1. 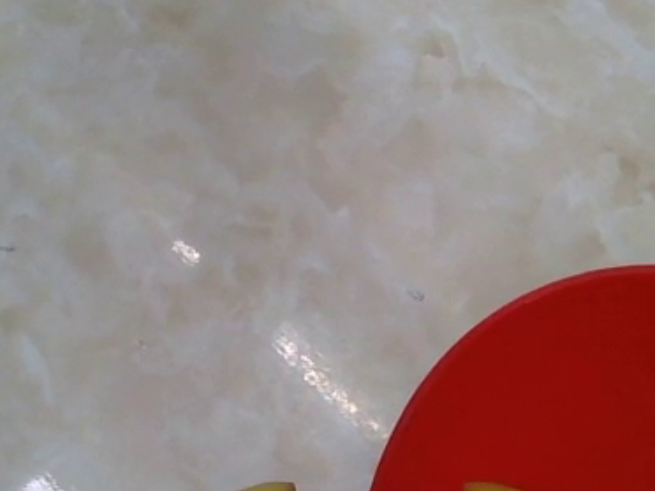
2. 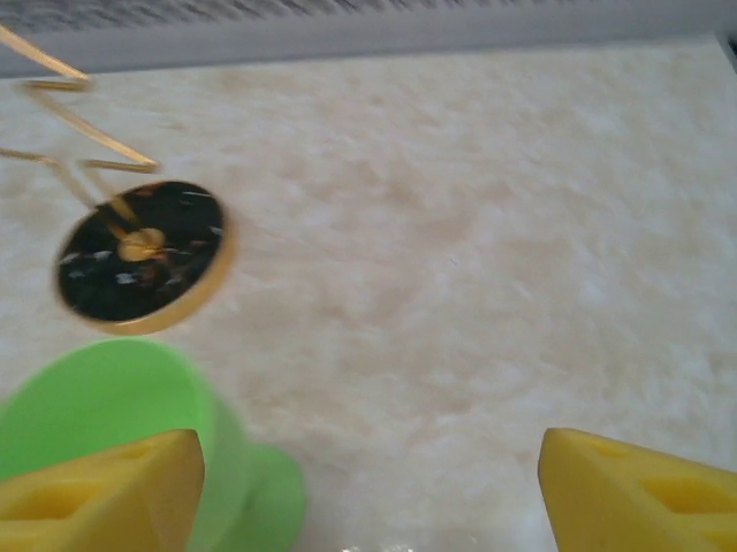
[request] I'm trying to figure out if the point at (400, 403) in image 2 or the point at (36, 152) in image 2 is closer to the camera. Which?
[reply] Between the point at (400, 403) in image 2 and the point at (36, 152) in image 2, the one more in the foreground is the point at (400, 403) in image 2.
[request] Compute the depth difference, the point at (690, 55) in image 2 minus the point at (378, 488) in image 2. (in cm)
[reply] The depth gap between the point at (378, 488) in image 2 and the farther point at (690, 55) in image 2 is 19 centimeters.
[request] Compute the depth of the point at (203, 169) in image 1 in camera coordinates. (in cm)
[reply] Seen from the camera, the point at (203, 169) in image 1 lies at a depth of 29 centimeters.
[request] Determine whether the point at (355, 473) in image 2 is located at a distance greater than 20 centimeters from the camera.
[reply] yes
